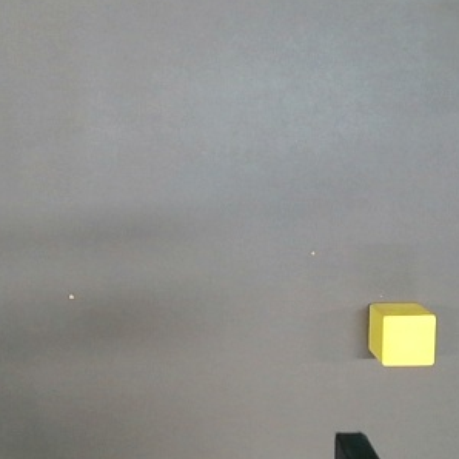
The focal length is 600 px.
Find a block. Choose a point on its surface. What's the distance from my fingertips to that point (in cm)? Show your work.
Where the fingertips would meet: at (160, 445), depth ≈ 16.4 cm
Block: at (402, 327), depth ≈ 55.9 cm
Forward = object depth - fingertip depth = 55.9 - 16.4 = 39.5 cm
Right of the fingertips ≈ 20.2 cm
Down from the fingertips ≈ 3.3 cm
Distance = √(forward² + right² + down²) = √(39.5² + 20.2² + 3.3²) = 44.5 cm
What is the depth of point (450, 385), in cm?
61.6
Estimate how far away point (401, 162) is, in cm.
58.6
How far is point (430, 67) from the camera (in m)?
0.573
